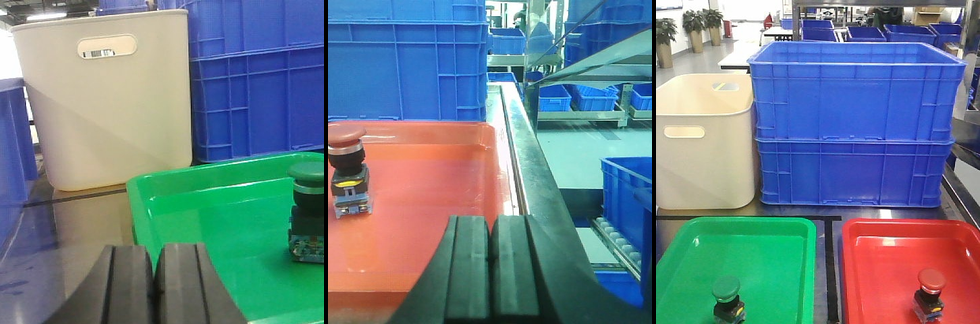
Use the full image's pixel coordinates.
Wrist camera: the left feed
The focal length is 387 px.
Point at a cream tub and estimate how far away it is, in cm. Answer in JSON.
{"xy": [109, 94], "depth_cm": 52.4}
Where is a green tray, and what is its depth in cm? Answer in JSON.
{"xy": [226, 198], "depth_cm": 47.2}
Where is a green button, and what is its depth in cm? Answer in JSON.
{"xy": [313, 211], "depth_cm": 30.0}
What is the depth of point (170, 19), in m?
0.510
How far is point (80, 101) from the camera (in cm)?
52.1
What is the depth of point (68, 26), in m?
0.491
